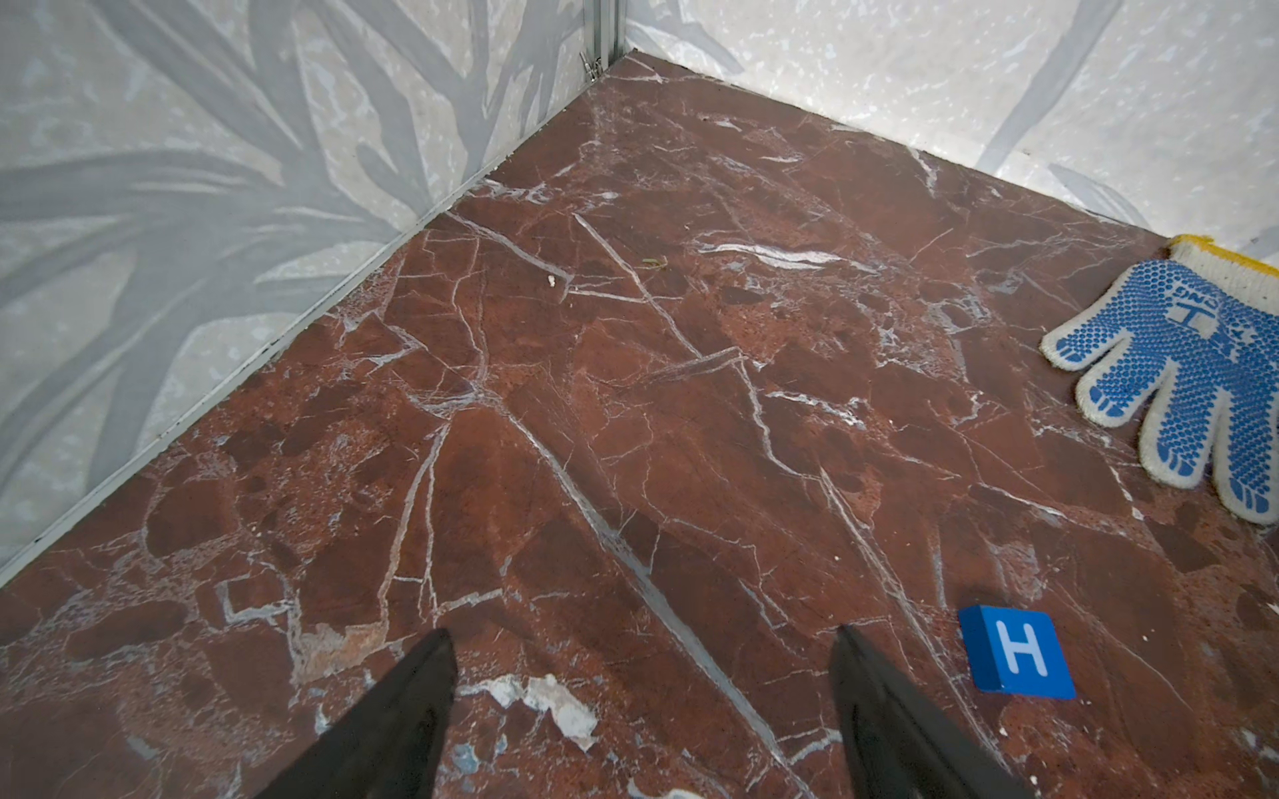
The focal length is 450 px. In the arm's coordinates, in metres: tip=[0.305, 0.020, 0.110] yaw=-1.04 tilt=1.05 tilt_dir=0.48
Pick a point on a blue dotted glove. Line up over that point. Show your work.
Blue dotted glove: pixel (1156, 320)
Going straight down, the gripper lands at: (612, 683)
Gap right in the picture ~ 0.354 m
Gap up in the picture ~ 0.189 m
Picture right, in the arm's axes = (cos(yaw), sin(yaw)) = (cos(-1.04), sin(-1.04)) = (0.506, -0.862)
Picture up, in the arm's axes = (-sin(yaw), cos(yaw)) = (0.862, 0.506)
Move = gap right * picture right + gap up * picture up = 0.354 * (0.506, -0.862) + 0.189 * (0.862, 0.506) = (0.342, -0.210) m
Target = tip + move = (0.305, 0.020) + (0.342, -0.210) = (0.647, -0.190) m
Length of the move = sqrt(0.342**2 + (-0.210)**2) = 0.401 m
Already lined up (within 0.02 m)? 0.401 >= 0.02, so no
